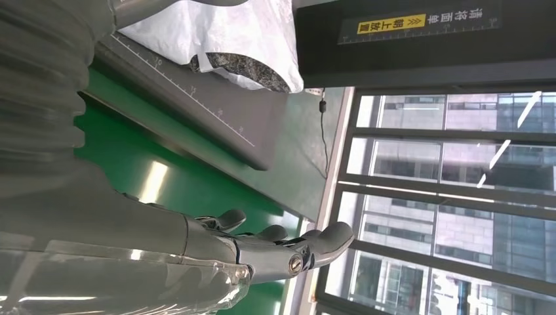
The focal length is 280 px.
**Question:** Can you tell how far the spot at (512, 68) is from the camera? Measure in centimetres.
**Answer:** 30.3 cm

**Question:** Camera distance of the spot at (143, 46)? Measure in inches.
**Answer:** 9.4 in

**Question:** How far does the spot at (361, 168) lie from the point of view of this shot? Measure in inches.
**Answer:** 107.4 in

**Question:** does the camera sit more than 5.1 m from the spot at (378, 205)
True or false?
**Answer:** false

